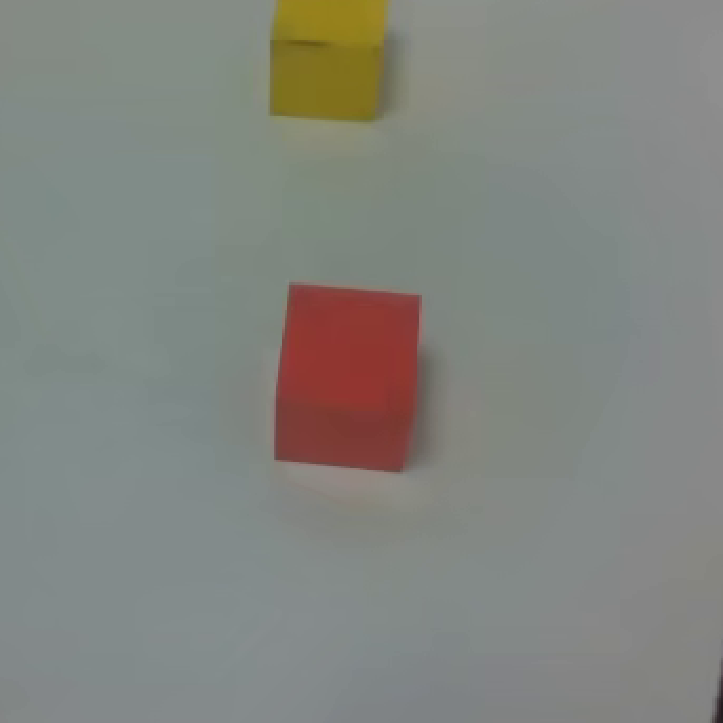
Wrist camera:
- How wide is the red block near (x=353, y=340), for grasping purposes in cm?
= 3.9
